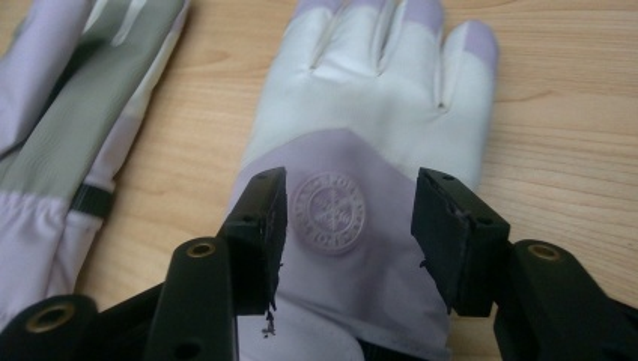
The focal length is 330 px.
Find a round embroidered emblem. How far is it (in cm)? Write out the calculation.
Position in the image: (328, 205)
Edges: (320, 250), (336, 174)
Apparent span = sqrt((336 - 320)^2 + (250 - 174)^2) = 78 px
Physical span ≈ 2.5 cm
Depth = focal length * physical span / apparent span = 330 * 2.5 / 78 = 10.6 cm
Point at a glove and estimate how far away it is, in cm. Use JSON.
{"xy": [375, 109], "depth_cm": 12.0}
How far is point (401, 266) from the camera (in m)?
0.10
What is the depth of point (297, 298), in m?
0.09
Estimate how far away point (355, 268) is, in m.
0.10
